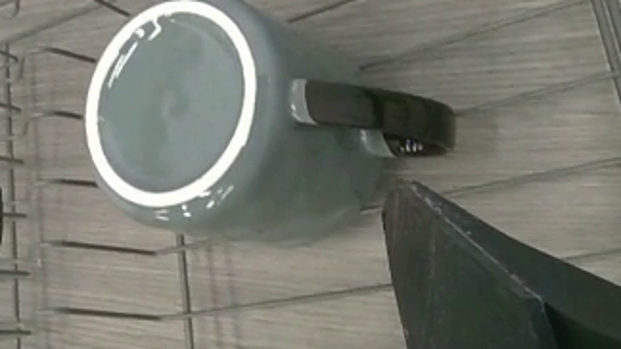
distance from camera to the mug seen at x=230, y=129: 9.4 in
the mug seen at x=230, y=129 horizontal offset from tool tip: 0.5 in to the right
